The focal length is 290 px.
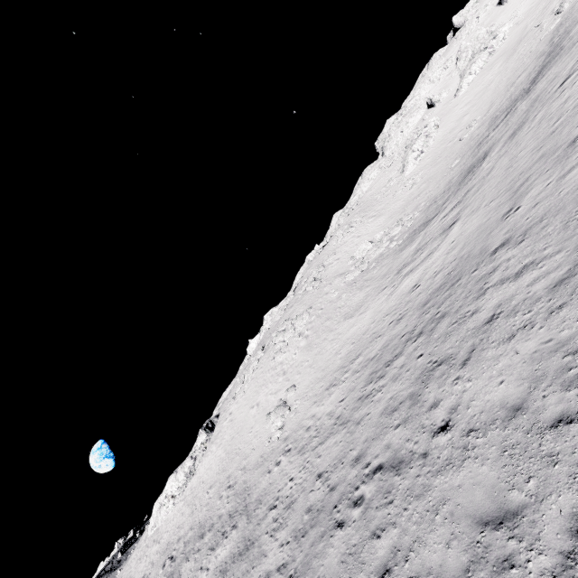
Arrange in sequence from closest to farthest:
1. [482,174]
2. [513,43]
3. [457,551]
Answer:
[457,551] < [482,174] < [513,43]

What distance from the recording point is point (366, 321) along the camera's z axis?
23.4m

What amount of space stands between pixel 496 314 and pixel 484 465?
5.37m

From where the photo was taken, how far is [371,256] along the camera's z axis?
32.8 meters

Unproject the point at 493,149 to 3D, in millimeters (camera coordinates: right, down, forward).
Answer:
(16866, -11505, 23828)

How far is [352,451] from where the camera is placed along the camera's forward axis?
1272 cm

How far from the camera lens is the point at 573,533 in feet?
15.1

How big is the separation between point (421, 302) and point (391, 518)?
1122 centimetres

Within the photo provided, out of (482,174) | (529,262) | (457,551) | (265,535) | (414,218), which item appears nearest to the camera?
(457,551)

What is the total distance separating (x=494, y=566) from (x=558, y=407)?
10.9ft

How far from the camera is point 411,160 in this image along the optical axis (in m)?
44.9

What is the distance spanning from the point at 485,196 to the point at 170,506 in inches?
1820

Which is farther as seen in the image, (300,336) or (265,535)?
(300,336)

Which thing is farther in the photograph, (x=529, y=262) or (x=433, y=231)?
(x=433, y=231)

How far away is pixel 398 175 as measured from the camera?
4784cm

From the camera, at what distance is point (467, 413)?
8.27 metres

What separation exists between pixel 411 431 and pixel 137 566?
1639 inches

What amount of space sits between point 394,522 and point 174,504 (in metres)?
38.6

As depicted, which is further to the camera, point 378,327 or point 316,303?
point 316,303

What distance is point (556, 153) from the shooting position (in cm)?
1390

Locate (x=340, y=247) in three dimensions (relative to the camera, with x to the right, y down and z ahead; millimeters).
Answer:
(8165, -6603, 45438)

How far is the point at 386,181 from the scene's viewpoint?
51094 mm

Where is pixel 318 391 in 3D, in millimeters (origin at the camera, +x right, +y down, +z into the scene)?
(2284, 7975, 22484)
